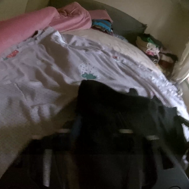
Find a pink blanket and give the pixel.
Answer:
(7, 38)

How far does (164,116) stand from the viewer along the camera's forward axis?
17.7 centimetres

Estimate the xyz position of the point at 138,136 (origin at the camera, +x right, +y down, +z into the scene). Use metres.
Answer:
(0.039, 0.037, 0.066)

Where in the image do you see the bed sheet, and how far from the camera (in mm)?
(29,87), 125 mm

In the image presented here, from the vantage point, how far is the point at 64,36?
383 mm

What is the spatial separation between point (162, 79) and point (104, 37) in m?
0.742

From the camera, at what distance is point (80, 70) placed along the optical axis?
0.687 ft

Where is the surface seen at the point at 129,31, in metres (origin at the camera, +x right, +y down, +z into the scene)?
(0.713, -1.279, 1.392)

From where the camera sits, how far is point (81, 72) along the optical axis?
206mm

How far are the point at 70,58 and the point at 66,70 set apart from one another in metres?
0.044

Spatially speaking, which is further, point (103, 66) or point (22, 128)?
point (103, 66)

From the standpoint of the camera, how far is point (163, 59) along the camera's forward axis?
1257mm

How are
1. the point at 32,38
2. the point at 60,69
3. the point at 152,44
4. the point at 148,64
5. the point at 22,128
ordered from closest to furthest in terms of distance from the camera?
the point at 22,128 < the point at 60,69 < the point at 32,38 < the point at 148,64 < the point at 152,44

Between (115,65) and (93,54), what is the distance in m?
0.096

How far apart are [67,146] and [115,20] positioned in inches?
76.17

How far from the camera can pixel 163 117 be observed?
17.4 cm

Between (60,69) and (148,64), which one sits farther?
(148,64)

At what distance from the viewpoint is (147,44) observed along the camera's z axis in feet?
3.938

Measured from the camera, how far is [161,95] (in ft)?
1.138
